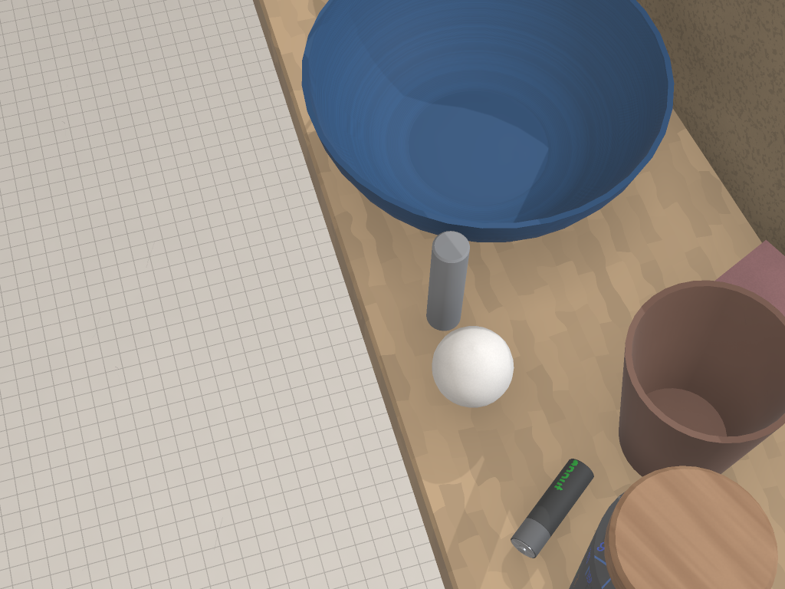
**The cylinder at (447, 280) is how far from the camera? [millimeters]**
609 millimeters.

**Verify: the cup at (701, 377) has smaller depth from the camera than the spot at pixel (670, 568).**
No.

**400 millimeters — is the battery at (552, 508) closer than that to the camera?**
No.

